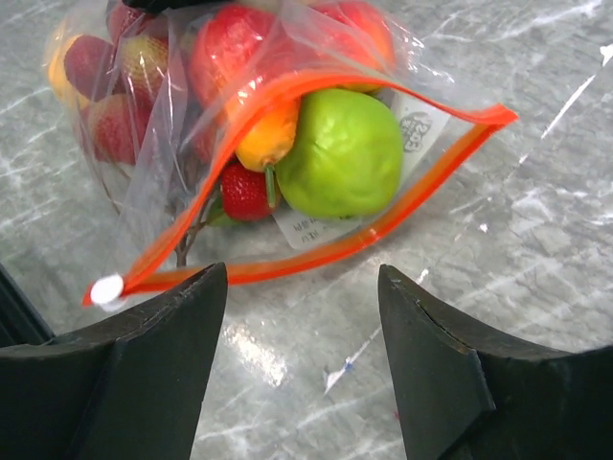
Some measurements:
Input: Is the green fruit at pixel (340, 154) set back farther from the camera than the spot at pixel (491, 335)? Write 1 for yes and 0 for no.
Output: 1
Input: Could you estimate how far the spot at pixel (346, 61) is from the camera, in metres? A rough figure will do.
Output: 0.19 metres.
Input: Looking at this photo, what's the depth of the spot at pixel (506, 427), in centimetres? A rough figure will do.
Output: 6 centimetres.
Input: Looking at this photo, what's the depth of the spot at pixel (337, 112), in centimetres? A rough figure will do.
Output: 19 centimetres.
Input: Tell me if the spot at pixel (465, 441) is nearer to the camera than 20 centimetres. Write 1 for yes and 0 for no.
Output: 1
